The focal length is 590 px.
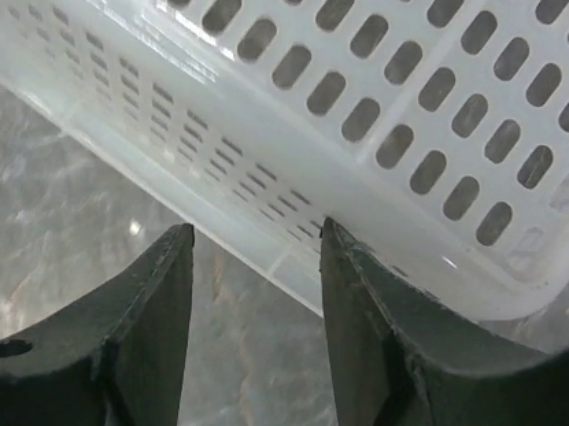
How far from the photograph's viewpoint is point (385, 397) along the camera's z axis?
73mm

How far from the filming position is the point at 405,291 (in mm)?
100

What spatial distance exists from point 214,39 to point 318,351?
5.91 inches

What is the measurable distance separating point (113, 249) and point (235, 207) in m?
0.051

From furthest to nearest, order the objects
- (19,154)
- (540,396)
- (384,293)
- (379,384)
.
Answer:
(19,154) > (384,293) > (379,384) > (540,396)

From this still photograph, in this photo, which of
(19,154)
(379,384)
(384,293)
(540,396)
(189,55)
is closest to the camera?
(540,396)

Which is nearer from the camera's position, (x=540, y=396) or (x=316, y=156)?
(x=540, y=396)

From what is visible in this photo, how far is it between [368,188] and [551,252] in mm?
44

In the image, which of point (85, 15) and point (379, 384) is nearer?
point (379, 384)

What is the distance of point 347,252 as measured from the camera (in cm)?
12.1

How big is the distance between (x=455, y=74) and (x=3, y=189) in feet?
0.570

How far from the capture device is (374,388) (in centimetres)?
7.9

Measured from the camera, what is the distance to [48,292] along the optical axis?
228 mm

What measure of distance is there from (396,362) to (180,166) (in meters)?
0.152

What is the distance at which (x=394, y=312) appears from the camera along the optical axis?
0.297 feet

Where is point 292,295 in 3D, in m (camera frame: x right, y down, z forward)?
(0.003, 0.032, 0.234)

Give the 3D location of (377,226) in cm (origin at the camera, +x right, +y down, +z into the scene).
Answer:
(2.1, 0.3, 13.6)

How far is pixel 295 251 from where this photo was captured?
226 mm

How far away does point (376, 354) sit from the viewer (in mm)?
78

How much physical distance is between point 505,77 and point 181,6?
73 millimetres

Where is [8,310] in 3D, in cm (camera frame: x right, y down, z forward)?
(-10.7, 3.7, 22.8)

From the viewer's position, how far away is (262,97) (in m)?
0.126

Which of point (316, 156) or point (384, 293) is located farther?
point (316, 156)
